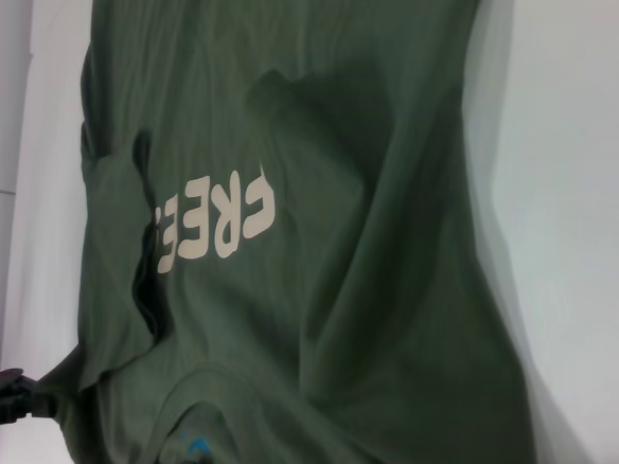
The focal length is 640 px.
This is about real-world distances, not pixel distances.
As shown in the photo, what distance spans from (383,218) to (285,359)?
101 mm

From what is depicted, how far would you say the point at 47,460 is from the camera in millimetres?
639

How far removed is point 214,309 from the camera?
0.377 m

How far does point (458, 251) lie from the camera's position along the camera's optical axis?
9.20 inches

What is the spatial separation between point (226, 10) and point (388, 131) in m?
0.199

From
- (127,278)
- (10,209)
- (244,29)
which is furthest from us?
(10,209)

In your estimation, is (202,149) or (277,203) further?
(202,149)

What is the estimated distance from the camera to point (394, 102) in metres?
0.271

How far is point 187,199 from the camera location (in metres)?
0.435

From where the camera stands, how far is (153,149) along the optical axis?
0.493m

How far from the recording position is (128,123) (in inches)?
21.59

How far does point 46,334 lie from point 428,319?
574 millimetres

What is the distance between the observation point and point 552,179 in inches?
8.29

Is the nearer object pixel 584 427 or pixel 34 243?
pixel 584 427

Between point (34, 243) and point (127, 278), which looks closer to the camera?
point (127, 278)

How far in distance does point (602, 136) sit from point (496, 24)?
65 millimetres

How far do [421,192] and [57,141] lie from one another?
0.619 meters

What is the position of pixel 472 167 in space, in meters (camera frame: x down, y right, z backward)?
(-0.024, 0.060, -0.238)

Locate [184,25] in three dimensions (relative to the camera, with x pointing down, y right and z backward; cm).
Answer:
(-14.9, -9.0, -47.1)

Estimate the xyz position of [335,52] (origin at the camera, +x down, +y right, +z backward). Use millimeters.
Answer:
(-87, 13, -314)

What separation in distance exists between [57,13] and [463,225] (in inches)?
29.67

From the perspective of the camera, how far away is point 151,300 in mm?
460

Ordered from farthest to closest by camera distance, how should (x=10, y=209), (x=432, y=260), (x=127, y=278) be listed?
(x=10, y=209), (x=127, y=278), (x=432, y=260)
